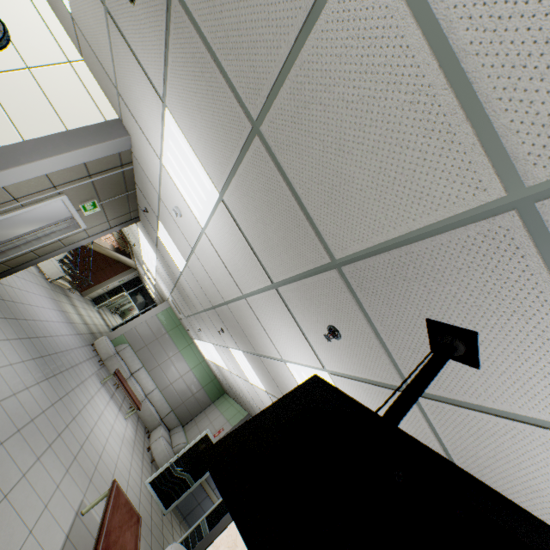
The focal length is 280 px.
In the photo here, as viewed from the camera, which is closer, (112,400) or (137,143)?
(137,143)

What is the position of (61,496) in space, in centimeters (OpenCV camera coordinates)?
(-308, 319, 397)

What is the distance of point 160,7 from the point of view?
187 cm

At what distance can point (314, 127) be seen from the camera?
1379 mm

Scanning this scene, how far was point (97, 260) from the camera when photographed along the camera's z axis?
1694 cm

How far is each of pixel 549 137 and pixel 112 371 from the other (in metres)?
12.6

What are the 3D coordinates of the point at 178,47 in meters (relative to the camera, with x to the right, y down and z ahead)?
(-0.68, -1.61, 1.95)

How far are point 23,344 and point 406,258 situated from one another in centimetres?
743

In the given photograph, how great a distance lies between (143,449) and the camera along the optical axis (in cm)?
915

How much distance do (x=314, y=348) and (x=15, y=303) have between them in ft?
24.9

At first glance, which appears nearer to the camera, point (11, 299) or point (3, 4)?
point (3, 4)

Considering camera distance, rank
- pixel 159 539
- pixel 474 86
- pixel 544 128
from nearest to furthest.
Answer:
pixel 544 128 → pixel 474 86 → pixel 159 539

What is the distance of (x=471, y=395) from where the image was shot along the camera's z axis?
1.46 meters

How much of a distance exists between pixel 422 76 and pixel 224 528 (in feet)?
25.1

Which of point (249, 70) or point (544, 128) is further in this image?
point (249, 70)

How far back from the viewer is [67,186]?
167 inches

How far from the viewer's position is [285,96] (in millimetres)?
1424

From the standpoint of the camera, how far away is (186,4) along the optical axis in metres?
1.68

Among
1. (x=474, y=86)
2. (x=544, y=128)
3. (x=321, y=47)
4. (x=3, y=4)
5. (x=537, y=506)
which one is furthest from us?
(x=3, y=4)

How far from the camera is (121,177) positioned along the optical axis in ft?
15.8

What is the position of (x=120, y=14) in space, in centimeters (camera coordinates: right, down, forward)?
(-132, -223, 236)

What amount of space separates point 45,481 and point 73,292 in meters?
12.4

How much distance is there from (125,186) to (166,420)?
10.1 meters
